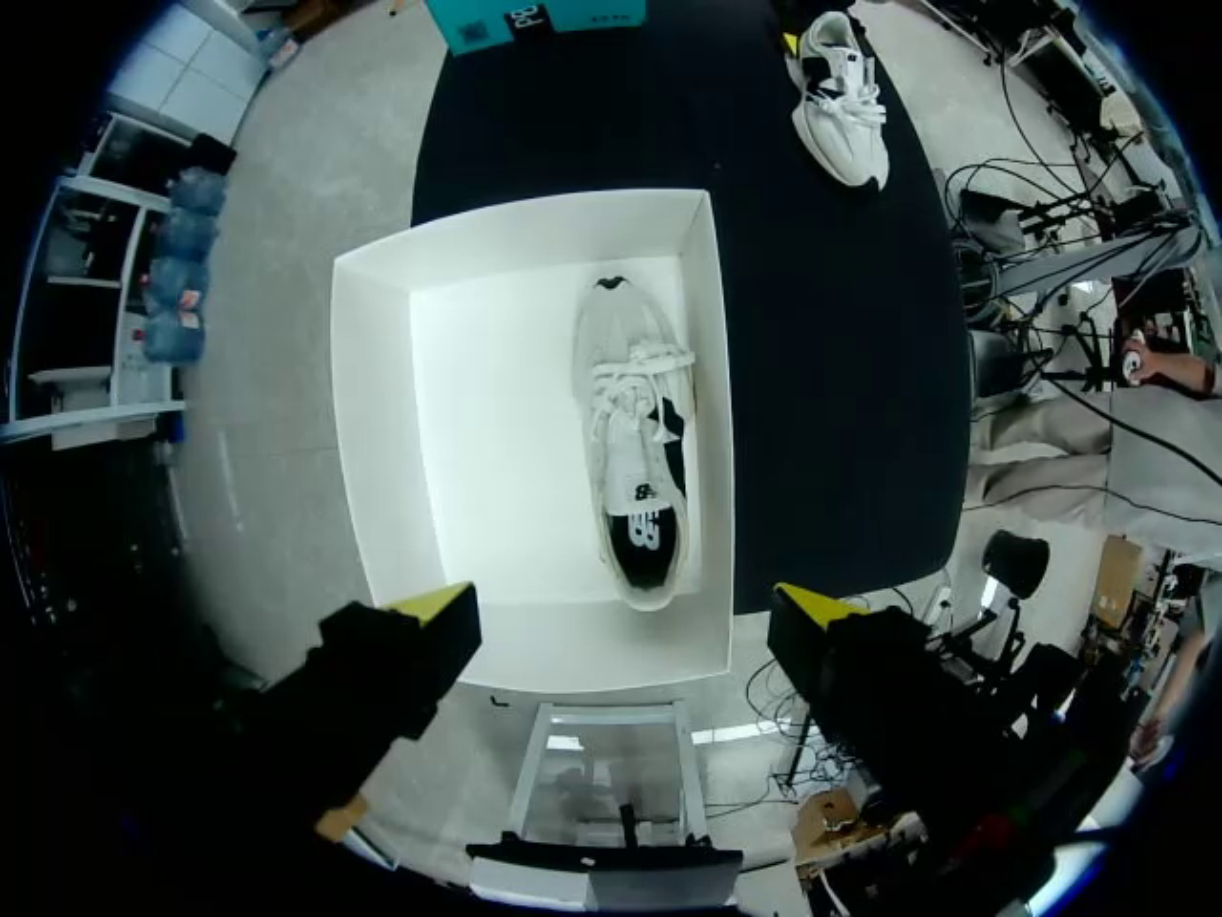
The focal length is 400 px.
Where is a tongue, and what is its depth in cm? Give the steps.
Position in the image: (631, 486)
Endpoints: (636, 430), (636, 512)
Span in the image = 512 - 430 = 82 px
Real span ≈ 6.5 cm
Distance from the camera = focal length * real span / span in the image = 400 * 6.5 / 82 = 31.7 cm
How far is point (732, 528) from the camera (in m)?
0.270
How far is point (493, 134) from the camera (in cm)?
36.2
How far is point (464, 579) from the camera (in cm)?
42.7
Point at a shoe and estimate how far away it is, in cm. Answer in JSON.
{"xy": [634, 392], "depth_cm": 32.3}
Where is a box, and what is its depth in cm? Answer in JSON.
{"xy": [451, 310], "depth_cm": 38.7}
